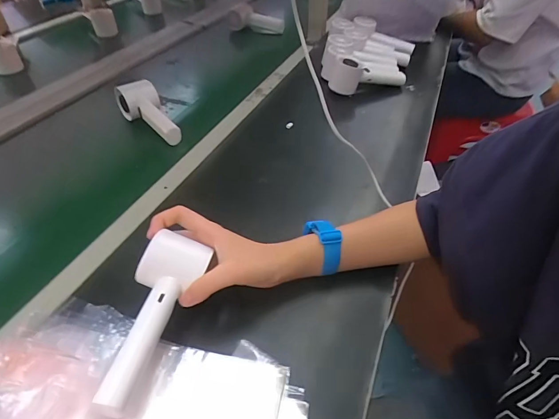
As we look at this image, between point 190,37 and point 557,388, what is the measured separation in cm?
110.7

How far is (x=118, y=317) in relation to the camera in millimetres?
352

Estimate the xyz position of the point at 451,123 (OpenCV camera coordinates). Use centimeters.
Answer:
(52.7, -26.5, 108.7)

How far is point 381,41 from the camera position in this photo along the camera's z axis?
0.830m

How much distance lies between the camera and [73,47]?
130.2cm

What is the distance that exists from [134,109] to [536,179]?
0.560 meters

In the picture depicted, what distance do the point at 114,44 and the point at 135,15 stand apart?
0.383 feet

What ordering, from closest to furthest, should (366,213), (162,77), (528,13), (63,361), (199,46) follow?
(63,361), (366,213), (162,77), (528,13), (199,46)

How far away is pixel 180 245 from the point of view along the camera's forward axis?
34.0cm

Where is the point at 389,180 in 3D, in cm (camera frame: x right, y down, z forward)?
(16.8, -4.4, 54.2)

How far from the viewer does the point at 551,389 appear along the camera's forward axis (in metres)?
0.259

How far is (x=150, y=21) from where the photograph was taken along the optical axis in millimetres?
1065

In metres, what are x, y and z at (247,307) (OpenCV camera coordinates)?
(-0.034, 0.103, 0.372)

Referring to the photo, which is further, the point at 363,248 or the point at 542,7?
the point at 542,7

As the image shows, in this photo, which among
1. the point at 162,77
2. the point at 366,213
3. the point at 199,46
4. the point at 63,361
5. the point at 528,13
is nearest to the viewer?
the point at 63,361

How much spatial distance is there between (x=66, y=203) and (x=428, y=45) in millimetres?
895

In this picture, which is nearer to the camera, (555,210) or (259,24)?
(555,210)

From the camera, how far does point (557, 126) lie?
0.218 metres

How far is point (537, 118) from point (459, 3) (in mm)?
775

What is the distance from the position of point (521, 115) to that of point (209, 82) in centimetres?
102.5

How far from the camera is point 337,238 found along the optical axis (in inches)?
14.62

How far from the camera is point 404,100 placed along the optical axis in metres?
0.700

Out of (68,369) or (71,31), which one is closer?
(68,369)
